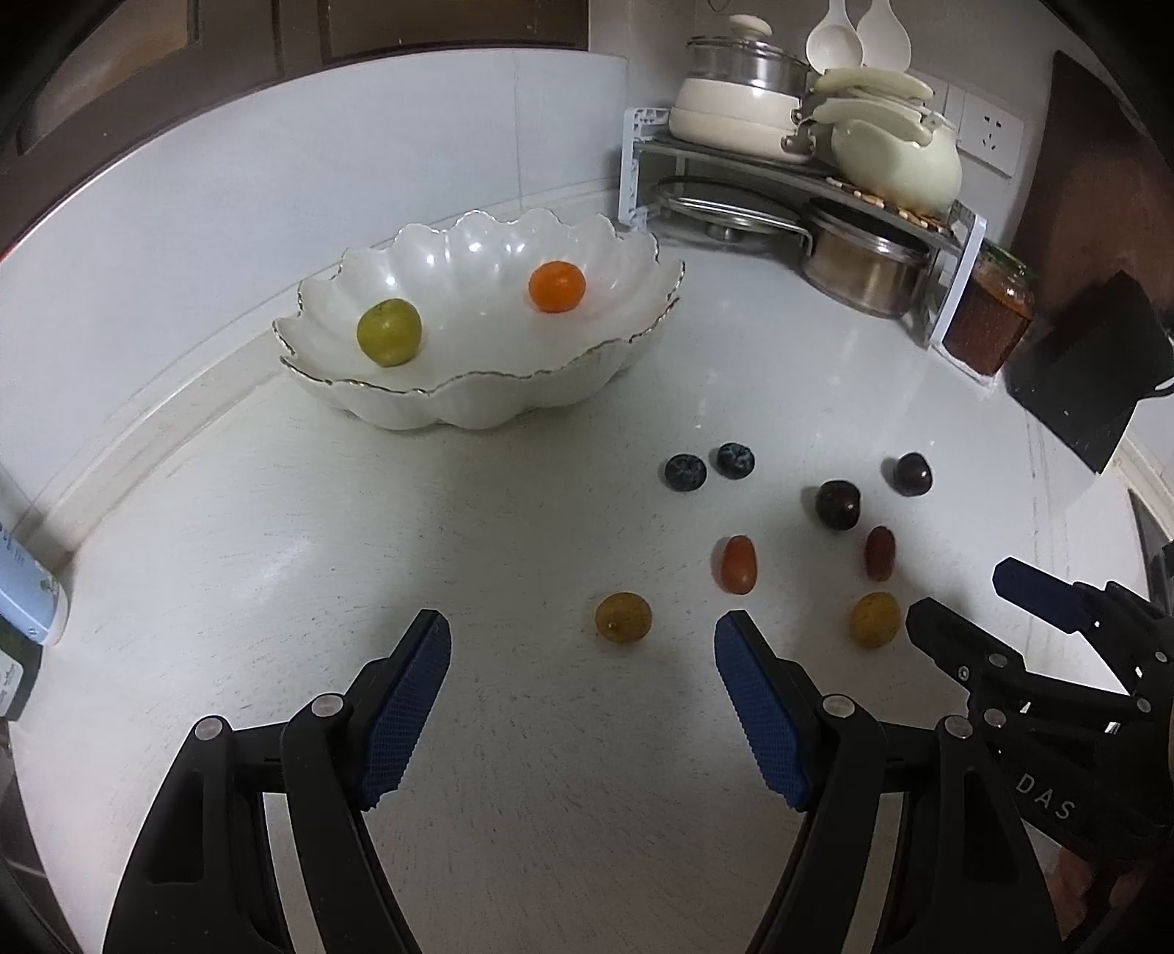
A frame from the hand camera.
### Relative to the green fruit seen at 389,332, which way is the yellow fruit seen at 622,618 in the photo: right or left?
Right.

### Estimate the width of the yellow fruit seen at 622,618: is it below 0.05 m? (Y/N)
Y.

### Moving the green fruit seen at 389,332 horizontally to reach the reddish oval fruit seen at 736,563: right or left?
Right.

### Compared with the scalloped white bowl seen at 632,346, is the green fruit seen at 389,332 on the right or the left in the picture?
Left.

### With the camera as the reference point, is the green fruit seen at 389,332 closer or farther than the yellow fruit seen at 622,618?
Farther.

